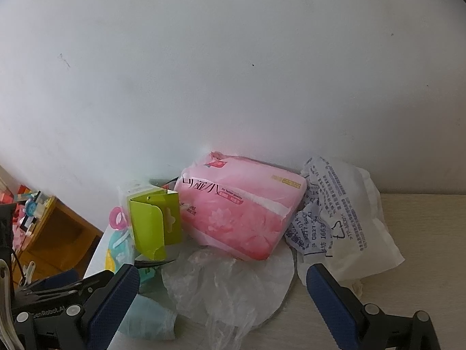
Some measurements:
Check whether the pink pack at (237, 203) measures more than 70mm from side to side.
Yes.
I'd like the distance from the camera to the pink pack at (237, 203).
0.201m.
